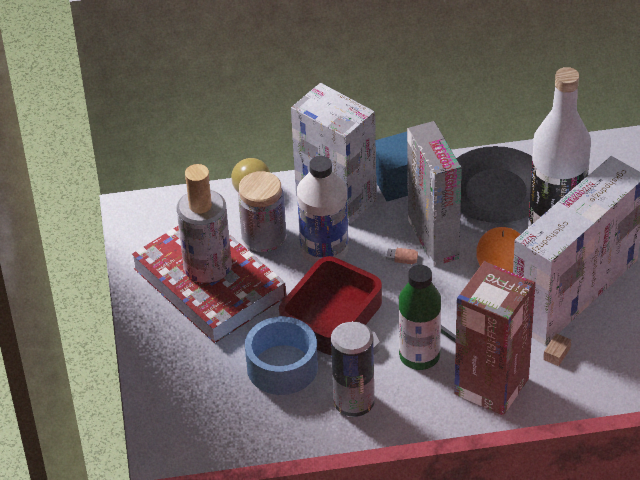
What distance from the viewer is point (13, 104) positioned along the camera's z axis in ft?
8.88

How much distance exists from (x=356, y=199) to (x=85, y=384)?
1.08 metres

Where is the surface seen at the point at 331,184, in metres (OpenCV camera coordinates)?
(0.015, -0.074, 2.684)

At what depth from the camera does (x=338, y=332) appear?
8.225 feet

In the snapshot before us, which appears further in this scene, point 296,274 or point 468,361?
point 296,274

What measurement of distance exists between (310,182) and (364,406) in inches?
12.62

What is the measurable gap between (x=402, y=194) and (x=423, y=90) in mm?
442

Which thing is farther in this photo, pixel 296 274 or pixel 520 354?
pixel 296 274

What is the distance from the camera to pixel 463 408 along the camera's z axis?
8.491 ft

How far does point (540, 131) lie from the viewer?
2.64 m

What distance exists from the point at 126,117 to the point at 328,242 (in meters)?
0.59

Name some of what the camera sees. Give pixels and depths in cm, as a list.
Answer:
- bottle [559, 148]: 262.6 cm

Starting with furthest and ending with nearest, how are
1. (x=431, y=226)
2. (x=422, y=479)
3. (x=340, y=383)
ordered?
(x=431, y=226) > (x=340, y=383) > (x=422, y=479)

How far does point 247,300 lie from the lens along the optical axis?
2687mm

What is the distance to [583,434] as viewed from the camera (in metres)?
2.24

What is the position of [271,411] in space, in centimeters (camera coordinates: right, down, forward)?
(-6.3, 22.2, 259.5)

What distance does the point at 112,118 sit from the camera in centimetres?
319.4

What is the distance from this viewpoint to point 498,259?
2697mm
